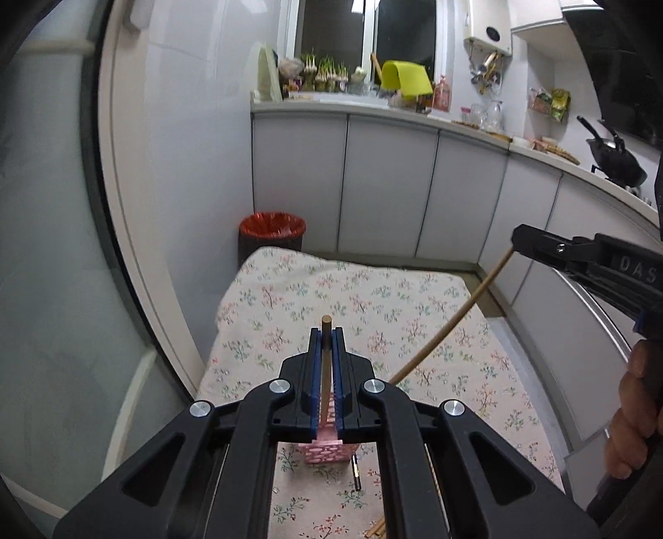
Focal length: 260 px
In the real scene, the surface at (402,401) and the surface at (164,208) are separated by 55.2 cm, point to point.
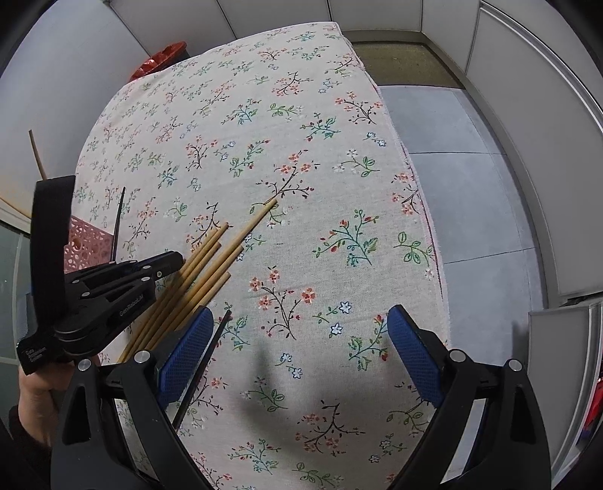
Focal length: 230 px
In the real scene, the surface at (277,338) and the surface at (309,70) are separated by 32.5 cm, point to point.
